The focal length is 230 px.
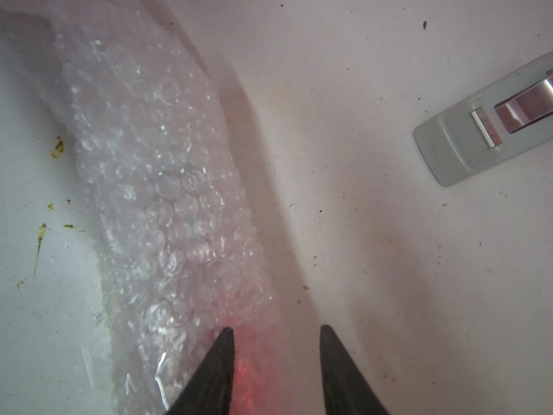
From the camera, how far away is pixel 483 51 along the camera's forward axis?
8.82 inches

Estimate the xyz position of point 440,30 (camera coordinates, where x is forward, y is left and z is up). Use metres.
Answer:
(0.221, -0.159, 0.159)

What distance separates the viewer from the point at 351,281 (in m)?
0.165

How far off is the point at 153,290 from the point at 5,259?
0.387 feet

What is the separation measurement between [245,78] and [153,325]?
16.4 centimetres

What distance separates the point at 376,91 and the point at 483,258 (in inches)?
6.08

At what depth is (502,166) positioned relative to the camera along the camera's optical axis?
20.2 centimetres

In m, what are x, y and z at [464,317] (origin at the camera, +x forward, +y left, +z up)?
(0.172, -0.142, -0.077)

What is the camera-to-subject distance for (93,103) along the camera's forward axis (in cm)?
9.6

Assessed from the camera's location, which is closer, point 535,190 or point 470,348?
point 470,348

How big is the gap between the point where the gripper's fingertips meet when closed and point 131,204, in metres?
0.081

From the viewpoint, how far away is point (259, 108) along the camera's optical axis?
7.01 inches

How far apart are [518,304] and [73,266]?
32.0cm

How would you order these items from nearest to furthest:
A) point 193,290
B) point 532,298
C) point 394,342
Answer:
1. point 193,290
2. point 394,342
3. point 532,298

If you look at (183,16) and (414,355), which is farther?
(183,16)

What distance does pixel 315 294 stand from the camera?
0.160m

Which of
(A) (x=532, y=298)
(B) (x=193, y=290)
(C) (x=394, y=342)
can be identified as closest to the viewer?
(B) (x=193, y=290)

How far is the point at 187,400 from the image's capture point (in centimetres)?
6.0

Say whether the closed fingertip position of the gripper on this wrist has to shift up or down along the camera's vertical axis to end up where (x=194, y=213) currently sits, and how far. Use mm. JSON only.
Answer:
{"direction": "up", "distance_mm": 48}

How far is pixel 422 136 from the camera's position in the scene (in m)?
0.187

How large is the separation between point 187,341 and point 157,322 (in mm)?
14

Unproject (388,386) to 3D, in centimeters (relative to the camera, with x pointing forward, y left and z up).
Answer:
(15.7, -7.6, -11.4)

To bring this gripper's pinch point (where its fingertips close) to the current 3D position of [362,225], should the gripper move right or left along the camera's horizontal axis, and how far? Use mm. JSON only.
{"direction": "right", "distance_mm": 62}

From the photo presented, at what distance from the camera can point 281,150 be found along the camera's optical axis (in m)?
0.174

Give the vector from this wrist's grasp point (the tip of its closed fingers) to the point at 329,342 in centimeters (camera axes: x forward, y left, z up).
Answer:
(-1.0, -1.7, 0.4)

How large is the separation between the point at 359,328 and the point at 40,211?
0.715 ft
